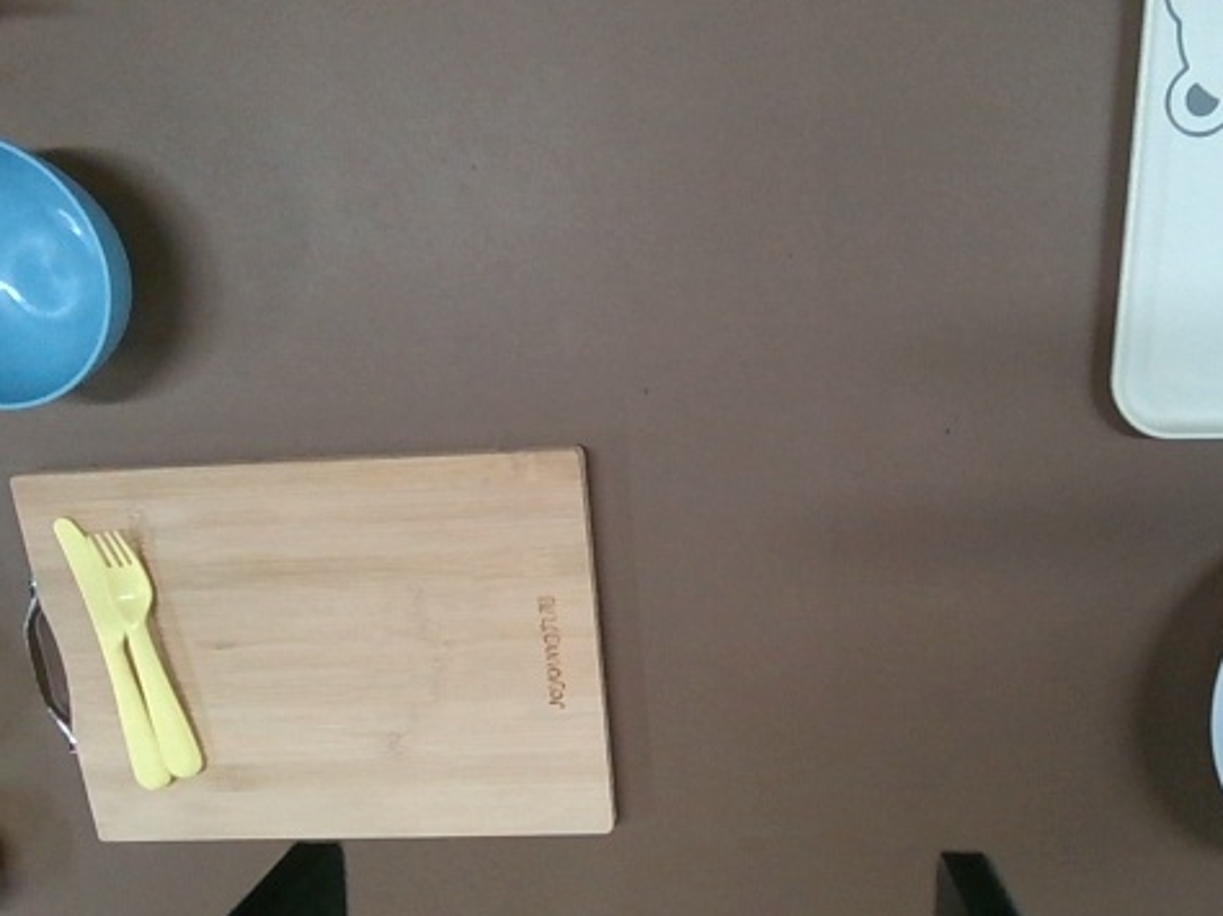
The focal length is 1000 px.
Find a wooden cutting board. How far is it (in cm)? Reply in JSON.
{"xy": [377, 623], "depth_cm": 58.2}
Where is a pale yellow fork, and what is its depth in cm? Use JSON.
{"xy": [125, 576], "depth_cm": 57.4}
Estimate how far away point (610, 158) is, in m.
0.521
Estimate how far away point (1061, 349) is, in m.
0.539
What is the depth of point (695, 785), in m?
0.616
